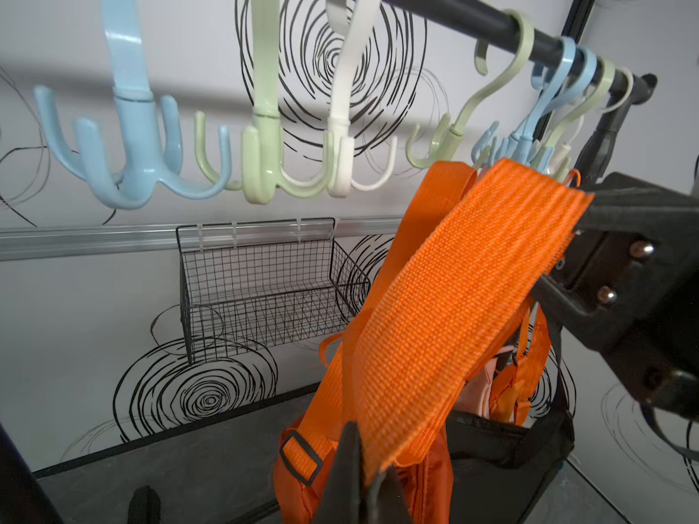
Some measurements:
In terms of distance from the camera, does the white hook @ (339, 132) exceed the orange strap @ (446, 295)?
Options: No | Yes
Yes
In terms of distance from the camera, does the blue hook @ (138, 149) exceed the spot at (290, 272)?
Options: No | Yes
No
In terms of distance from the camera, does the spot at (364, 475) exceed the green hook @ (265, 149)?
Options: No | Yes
No
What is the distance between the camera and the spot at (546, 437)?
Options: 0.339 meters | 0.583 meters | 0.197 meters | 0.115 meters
0.339 meters
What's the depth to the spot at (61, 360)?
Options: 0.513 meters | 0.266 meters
0.513 meters
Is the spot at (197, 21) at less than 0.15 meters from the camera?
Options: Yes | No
No
